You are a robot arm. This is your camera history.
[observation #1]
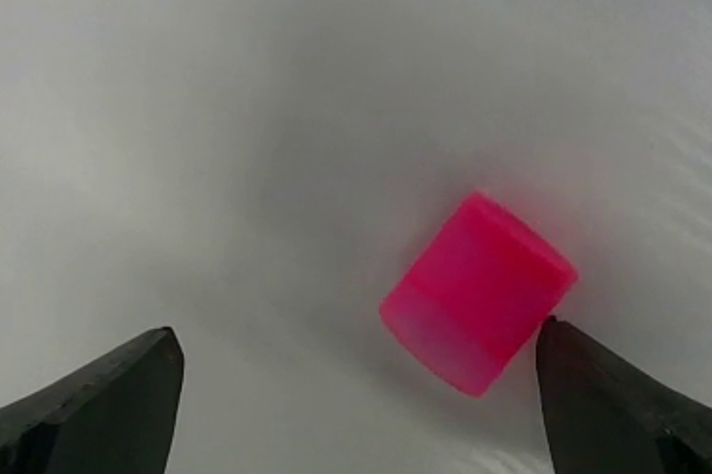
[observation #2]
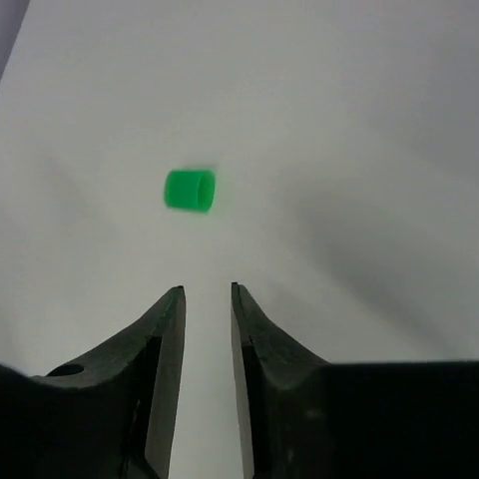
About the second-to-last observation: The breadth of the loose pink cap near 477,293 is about 3.4 centimeters.
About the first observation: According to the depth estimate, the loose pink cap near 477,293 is 14.3 centimeters from the camera.
